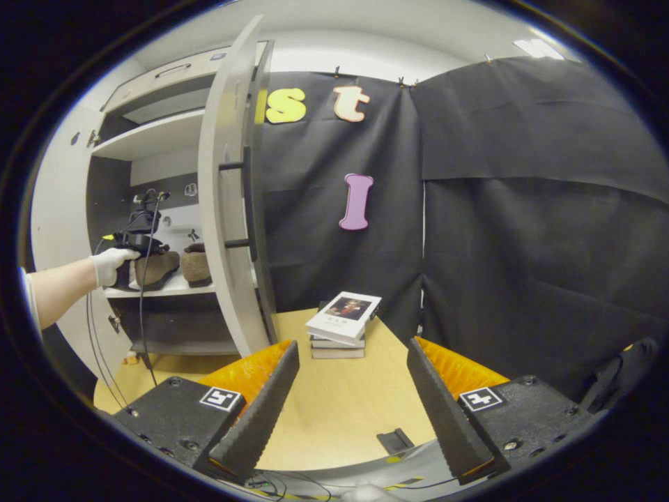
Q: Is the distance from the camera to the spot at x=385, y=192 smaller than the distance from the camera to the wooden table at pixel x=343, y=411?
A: nope
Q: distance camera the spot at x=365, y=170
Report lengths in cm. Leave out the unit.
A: 105.2
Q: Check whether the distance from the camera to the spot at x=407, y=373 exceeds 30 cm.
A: yep
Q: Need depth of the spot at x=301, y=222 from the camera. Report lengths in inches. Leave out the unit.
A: 41.0
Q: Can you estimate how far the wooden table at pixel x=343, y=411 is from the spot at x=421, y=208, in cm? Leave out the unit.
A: 112.8
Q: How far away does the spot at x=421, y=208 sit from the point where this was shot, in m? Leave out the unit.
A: 1.147
